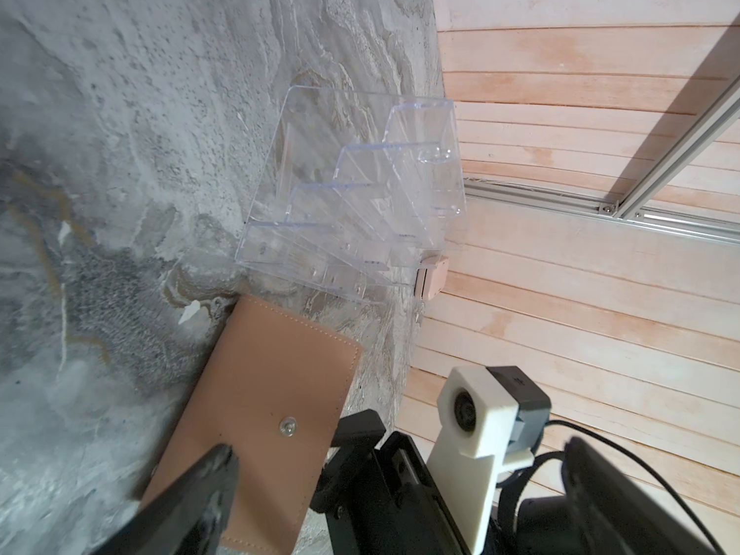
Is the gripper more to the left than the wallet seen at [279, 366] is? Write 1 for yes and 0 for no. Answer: 0
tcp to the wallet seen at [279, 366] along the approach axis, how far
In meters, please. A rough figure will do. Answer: 0.07 meters
